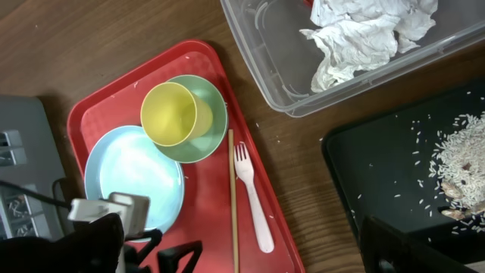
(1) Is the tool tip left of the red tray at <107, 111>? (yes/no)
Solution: No.
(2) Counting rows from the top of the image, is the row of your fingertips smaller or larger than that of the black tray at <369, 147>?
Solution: Larger.
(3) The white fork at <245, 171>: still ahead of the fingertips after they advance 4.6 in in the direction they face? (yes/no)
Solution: Yes.
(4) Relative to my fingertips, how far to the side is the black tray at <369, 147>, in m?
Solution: Right by 0.168 m.
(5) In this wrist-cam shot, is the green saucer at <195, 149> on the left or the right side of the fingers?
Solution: Left.
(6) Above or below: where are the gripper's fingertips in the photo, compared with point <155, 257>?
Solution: Above.
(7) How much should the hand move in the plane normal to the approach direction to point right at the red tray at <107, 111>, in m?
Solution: Left by 0.230 m, then down by 0.064 m.
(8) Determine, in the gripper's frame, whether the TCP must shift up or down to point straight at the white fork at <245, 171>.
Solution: Down.
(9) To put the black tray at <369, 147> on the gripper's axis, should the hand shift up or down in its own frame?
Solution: Down.
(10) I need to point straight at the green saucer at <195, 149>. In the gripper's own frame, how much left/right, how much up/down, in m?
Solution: Left by 0.063 m, then down by 0.086 m.
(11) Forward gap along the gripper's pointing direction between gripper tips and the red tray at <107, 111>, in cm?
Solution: 32.6 cm.
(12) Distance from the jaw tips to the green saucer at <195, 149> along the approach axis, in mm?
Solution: 230 mm.
